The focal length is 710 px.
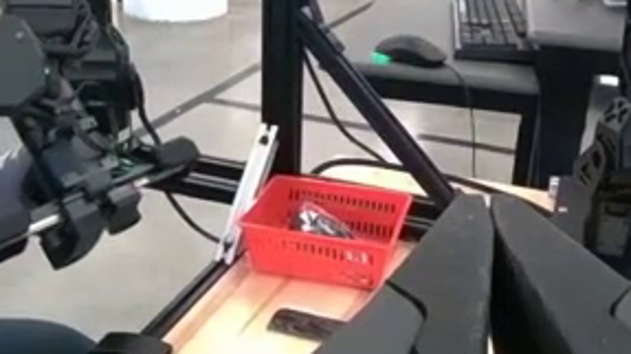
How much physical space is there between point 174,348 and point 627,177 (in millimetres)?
426

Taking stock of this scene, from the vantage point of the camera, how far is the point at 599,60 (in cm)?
104.7

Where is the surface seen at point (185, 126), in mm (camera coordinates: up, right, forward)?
(227, -546, 3201)

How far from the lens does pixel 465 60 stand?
3.809 ft

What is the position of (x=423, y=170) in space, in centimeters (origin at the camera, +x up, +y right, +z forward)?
(0.7, 11.5, 74.8)

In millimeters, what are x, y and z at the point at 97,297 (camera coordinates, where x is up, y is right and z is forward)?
(-319, -575, 2082)

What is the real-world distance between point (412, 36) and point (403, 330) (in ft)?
3.747

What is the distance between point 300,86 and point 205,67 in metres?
3.216

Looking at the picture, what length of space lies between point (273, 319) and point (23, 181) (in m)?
0.236

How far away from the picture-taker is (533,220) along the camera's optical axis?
0.304 feet

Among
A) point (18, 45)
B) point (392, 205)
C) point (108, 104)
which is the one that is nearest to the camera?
point (18, 45)

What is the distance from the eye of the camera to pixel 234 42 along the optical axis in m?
4.317

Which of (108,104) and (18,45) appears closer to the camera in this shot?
(18,45)

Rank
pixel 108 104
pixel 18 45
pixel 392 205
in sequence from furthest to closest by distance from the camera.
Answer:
pixel 108 104, pixel 392 205, pixel 18 45

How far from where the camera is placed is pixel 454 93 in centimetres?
110.0

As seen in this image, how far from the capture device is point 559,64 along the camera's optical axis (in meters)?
1.067

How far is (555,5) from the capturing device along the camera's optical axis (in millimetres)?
1248

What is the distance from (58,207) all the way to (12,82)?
102mm

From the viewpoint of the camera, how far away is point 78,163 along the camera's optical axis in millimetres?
603

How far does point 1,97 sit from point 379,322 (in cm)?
54.6

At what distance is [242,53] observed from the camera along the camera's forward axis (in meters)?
4.102
